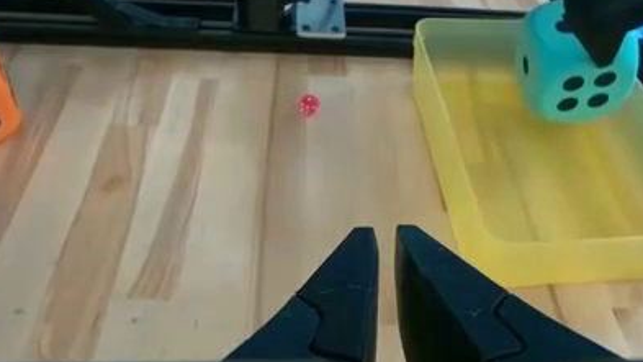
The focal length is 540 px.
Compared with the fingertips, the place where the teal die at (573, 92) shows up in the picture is higher.
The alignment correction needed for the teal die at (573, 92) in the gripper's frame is 17.5 centimetres to the right and 4.1 centimetres down.
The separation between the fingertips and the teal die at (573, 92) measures 37.4 centimetres.
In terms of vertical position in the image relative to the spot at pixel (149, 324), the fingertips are further up.
